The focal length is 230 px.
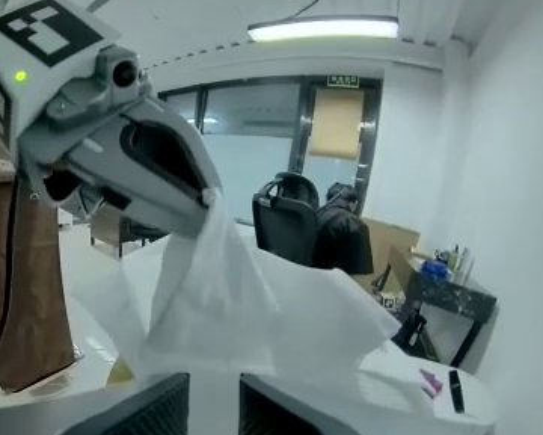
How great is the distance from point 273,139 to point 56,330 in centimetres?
303.9

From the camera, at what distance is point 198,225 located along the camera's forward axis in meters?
0.134

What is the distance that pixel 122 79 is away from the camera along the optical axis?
11.9 centimetres

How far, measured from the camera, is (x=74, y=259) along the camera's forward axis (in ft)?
6.940

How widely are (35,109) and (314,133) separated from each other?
307.0 cm

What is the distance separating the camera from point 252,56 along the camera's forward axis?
8.818ft

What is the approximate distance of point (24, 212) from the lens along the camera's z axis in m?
0.499

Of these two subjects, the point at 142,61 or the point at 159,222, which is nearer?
the point at 159,222

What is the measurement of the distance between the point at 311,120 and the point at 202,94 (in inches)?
70.76

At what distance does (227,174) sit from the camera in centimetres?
333.5

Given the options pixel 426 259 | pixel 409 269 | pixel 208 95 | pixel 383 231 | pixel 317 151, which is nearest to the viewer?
pixel 409 269

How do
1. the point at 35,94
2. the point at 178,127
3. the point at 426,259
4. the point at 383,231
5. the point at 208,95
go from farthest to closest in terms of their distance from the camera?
the point at 208,95, the point at 383,231, the point at 426,259, the point at 178,127, the point at 35,94

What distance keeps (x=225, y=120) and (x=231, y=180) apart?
36.63 inches

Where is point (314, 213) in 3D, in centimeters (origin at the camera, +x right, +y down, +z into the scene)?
(15.0, -1.5, 81.6)

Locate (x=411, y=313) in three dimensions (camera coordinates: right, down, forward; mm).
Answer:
(896, 549, 1287)

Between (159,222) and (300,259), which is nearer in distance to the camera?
(159,222)

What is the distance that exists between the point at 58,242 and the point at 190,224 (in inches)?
35.62

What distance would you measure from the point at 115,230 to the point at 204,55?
2726 millimetres

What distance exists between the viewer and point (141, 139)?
14.7cm

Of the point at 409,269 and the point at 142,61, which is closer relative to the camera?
the point at 409,269

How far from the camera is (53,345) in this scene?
1.873ft

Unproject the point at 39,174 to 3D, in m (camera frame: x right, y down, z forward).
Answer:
(-0.133, -0.034, 0.093)

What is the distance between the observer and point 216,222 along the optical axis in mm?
134
